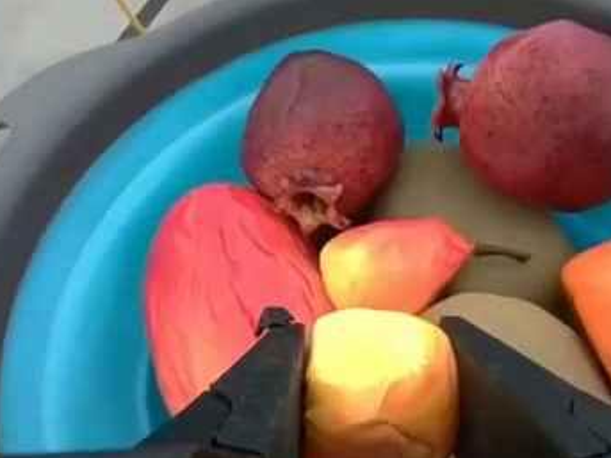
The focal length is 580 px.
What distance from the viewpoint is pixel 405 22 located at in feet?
0.550

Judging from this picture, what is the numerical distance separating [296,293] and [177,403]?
3.7cm

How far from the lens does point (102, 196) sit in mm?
162

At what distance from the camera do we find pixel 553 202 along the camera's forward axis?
136mm

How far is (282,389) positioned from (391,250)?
0.186 ft

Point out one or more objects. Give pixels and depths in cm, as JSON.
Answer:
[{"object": "yellow-red fruit", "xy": [374, 389], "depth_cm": 8.3}]

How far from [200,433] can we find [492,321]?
7.0 cm

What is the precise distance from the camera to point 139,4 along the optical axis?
195.7 cm

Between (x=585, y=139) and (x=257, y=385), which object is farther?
(x=585, y=139)

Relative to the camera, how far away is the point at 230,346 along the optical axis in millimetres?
133

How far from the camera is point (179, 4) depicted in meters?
1.914

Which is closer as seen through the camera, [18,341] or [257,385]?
[257,385]

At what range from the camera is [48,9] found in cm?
202.6

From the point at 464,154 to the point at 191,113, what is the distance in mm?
80

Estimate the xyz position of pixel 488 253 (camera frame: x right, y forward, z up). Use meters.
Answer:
(0.043, 0.135, -0.006)

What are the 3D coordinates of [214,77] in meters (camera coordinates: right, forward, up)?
(-0.027, 0.172, 0.045)

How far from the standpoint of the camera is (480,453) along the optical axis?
8.4cm

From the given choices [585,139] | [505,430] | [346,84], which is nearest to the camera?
[505,430]
